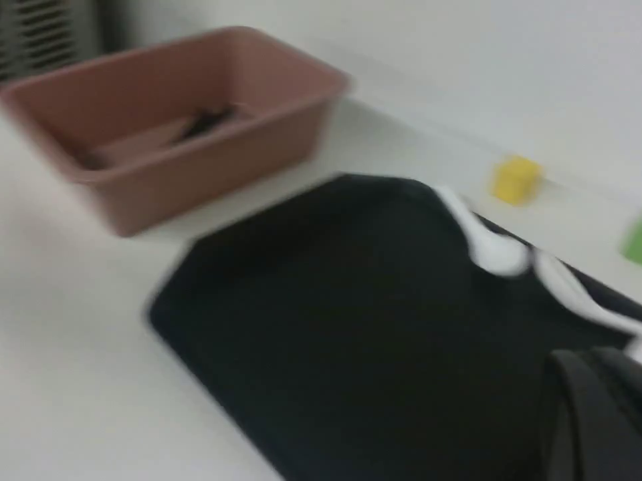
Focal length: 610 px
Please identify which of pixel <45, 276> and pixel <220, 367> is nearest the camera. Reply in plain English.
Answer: It's pixel <220, 367>.
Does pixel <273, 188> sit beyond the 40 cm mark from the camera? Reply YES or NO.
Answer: YES
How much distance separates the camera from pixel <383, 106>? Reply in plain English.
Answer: 79.2 cm or so.
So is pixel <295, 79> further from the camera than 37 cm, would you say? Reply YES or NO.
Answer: YES
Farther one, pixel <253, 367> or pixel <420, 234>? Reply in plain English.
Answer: Pixel <420, 234> lies farther out.
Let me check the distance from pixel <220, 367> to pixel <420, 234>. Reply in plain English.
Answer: About 23.3 cm apart.
